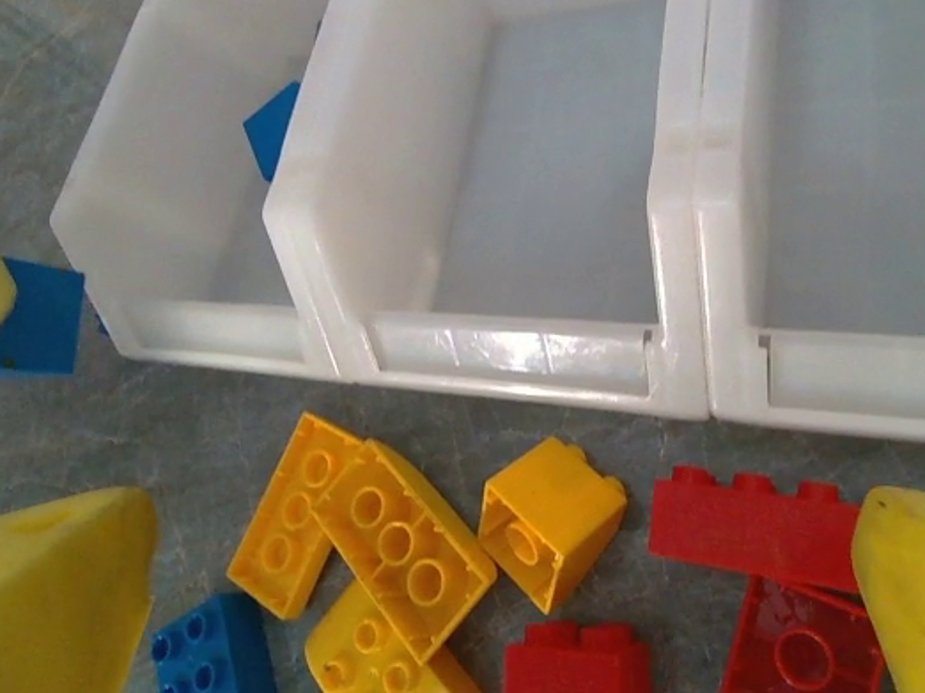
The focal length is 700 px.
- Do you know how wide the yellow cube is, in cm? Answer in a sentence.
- The width of the yellow cube is 4.3 centimetres.
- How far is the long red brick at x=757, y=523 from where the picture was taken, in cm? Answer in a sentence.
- The depth at the long red brick at x=757, y=523 is 17.1 centimetres.
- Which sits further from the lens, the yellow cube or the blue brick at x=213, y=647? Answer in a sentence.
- When the blue brick at x=213, y=647 and the yellow cube are compared by camera distance, the farther is the blue brick.
